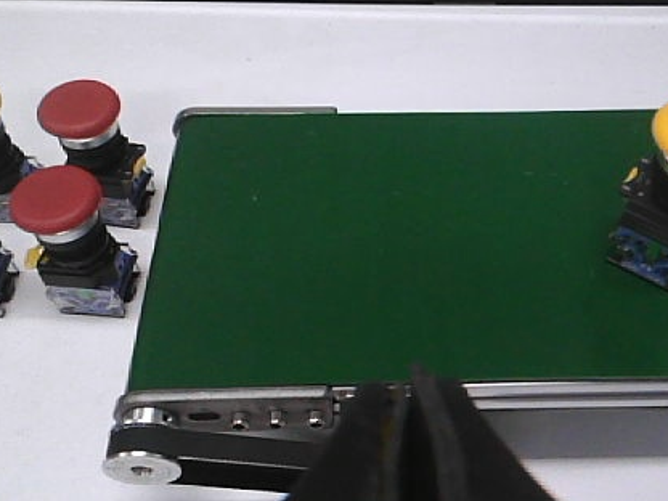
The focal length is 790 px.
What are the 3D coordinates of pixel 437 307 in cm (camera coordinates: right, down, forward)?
(4.2, 2.3, 31.8)

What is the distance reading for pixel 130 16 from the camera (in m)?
0.56

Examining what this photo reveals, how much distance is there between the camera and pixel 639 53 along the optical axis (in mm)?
513

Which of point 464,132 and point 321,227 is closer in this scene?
point 321,227

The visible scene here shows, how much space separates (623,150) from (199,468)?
0.24m

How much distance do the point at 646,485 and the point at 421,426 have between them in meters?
0.28

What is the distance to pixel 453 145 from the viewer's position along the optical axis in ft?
1.23

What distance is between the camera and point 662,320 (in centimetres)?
30.7

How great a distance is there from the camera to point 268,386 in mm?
300

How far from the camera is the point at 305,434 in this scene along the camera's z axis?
308mm

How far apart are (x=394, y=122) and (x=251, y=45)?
0.614 ft

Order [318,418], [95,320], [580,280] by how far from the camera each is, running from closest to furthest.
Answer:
[318,418] < [580,280] < [95,320]

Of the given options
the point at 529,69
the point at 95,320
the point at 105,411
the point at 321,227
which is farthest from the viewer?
the point at 529,69

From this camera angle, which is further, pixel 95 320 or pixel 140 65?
pixel 140 65

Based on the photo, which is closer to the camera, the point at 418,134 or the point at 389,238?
the point at 389,238

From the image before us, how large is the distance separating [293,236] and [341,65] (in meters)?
0.21

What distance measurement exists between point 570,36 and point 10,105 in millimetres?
363

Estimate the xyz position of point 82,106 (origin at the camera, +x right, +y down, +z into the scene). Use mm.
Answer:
(-119, -69, 392)

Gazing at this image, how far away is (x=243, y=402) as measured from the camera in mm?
299

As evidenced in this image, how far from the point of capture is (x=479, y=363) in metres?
0.30

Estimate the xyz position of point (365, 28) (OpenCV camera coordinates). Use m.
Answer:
(0.022, -0.152, 0.542)

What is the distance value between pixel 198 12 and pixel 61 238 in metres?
0.26

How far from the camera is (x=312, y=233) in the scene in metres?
0.34
